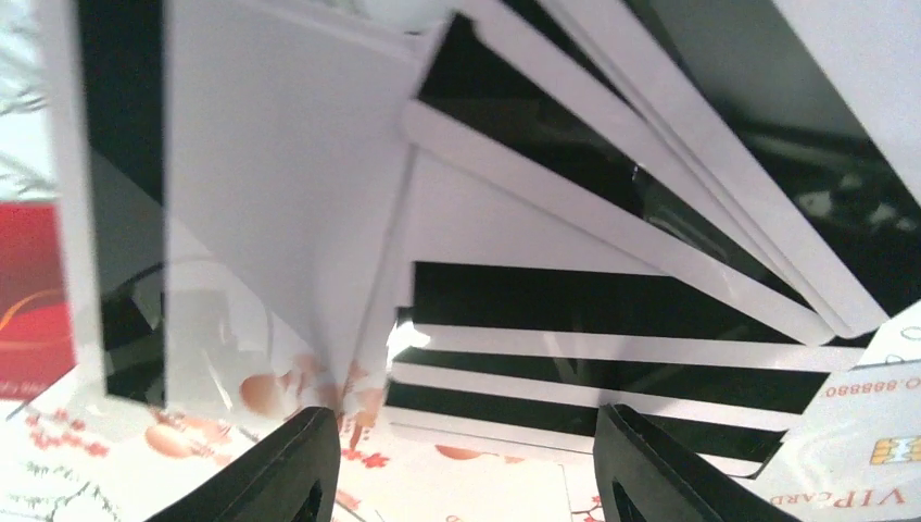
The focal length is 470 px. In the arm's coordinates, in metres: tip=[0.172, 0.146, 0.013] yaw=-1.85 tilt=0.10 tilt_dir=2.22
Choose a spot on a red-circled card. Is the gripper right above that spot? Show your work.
Red-circled card: pixel (36, 339)
Spot straight below the gripper: (473, 417)
Gap right in the picture ≈ -0.097 m
Gap up in the picture ≈ 0.015 m
Picture right, in the arm's axes = (cos(yaw), sin(yaw)) = (cos(-1.85), sin(-1.85)) = (-0.276, -0.961)
Picture up, in the arm's axes = (-sin(yaw), cos(yaw)) = (0.961, -0.276)
Move = gap right * picture right + gap up * picture up = -0.097 * (-0.276, -0.961) + 0.015 * (0.961, -0.276) = (0.041, 0.089) m
New position = tip + move = (0.172, 0.146) + (0.041, 0.089) = (0.213, 0.235) m
Distance to move = sqrt(0.041^2 + 0.089^2) = 0.098 m
Lined up (within 0.02 m)? 0.098 >= 0.02, so no
